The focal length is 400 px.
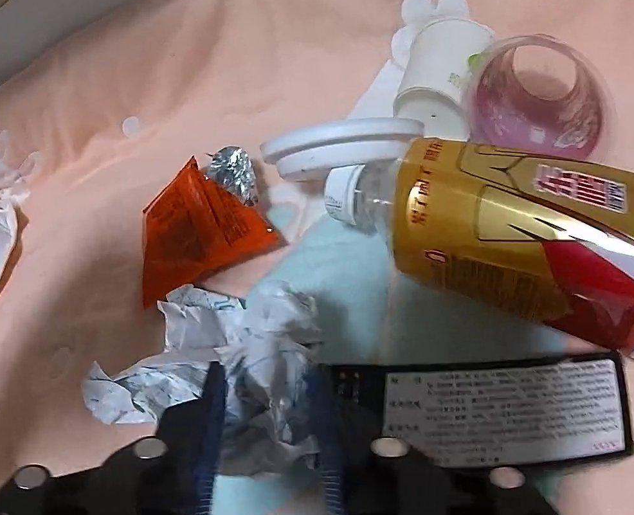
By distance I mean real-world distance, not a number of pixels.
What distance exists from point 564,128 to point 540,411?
0.185 m

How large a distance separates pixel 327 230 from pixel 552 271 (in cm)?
13.3

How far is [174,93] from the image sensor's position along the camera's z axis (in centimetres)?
33.4

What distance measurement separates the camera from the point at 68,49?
29.0cm

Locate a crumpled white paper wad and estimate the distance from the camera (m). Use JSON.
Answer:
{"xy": [239, 366], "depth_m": 0.118}

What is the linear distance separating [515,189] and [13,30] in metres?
0.456

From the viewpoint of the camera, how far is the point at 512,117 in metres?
0.223

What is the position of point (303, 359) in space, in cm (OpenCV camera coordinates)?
(-0.4, 3.2, 12.0)

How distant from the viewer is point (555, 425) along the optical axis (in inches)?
4.54

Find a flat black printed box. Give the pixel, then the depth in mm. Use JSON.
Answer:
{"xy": [503, 411], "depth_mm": 125}

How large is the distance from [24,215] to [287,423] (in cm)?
41.2

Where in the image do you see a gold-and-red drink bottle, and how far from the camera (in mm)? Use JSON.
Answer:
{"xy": [554, 250], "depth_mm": 120}

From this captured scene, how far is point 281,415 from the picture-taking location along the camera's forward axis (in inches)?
4.33

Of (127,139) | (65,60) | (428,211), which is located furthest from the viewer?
(127,139)

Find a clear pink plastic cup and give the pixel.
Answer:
(538, 105)

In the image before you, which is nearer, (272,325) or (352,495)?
(352,495)

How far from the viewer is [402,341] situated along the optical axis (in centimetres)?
17.5

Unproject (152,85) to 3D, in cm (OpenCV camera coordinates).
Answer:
(-15.1, -16.6, 32.6)

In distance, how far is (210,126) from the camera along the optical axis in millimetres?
336

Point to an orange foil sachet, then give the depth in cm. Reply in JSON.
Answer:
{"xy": [200, 231], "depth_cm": 23.1}

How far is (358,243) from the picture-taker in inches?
8.56

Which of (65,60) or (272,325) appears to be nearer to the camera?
(272,325)
